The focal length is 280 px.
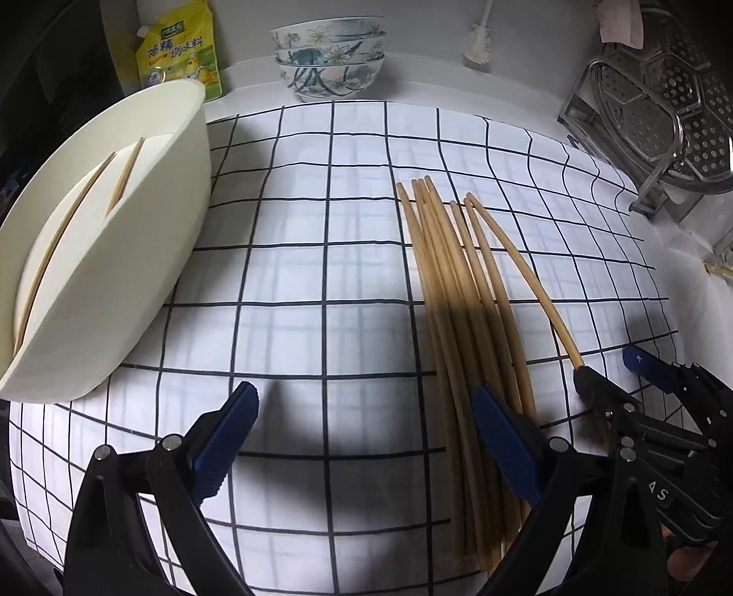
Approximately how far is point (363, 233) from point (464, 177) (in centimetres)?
10.7

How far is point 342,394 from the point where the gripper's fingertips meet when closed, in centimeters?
1.3

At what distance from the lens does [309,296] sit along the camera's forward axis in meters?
0.147

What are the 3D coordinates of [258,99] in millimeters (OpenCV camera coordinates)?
(-133, -256, 258)

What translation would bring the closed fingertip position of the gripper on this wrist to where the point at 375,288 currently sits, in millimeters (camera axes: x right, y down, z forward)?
(6, -45, 21)

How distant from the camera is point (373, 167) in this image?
0.195 m

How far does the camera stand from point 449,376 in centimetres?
13.2

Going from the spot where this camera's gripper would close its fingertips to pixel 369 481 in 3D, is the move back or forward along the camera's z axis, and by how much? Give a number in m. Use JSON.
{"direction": "back", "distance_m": 0.020}

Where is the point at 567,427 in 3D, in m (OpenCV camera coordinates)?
(0.119, 0.071, 0.123)

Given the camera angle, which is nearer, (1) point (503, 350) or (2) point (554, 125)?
(1) point (503, 350)

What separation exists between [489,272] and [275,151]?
18.6 cm

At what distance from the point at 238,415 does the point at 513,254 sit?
0.603 ft

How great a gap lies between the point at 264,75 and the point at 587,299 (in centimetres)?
45.1

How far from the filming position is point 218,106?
257 millimetres

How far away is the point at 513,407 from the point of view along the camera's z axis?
0.411 feet

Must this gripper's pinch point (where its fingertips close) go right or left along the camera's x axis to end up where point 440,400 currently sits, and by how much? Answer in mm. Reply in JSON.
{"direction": "right", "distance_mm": 37}

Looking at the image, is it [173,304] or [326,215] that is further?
[326,215]

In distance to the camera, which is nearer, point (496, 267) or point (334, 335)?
point (334, 335)

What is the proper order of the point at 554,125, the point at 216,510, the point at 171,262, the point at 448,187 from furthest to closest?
the point at 554,125, the point at 448,187, the point at 171,262, the point at 216,510

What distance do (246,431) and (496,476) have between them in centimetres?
11.8

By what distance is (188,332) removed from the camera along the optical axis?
0.133 metres

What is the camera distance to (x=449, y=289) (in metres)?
0.152

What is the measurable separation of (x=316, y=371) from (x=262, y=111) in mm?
235

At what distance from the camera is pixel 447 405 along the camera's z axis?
12.7 centimetres

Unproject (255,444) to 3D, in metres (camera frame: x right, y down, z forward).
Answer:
(-0.051, 0.064, 0.113)

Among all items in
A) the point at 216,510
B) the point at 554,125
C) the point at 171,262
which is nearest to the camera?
the point at 216,510

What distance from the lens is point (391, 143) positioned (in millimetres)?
207
